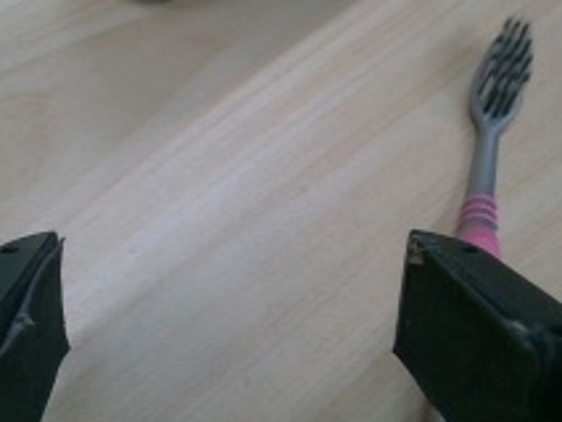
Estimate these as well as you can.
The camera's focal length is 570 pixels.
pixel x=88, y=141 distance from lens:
14.9cm
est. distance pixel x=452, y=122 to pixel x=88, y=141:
10.7cm
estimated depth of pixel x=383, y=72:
18.4cm
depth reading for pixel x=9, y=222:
13.4cm
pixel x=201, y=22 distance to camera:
17.4cm
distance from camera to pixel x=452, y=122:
18.3cm
